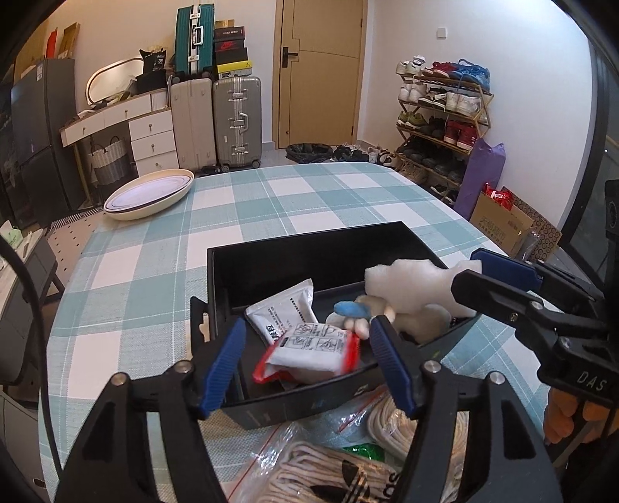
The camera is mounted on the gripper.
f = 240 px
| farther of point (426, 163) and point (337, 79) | Point (337, 79) |
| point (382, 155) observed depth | 1.8 m |
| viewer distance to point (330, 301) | 0.2 m |
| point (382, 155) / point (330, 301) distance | 2.0 m |
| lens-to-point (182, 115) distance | 1.3 m |
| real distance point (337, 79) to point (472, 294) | 2.5 m |
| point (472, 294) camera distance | 0.1 m |
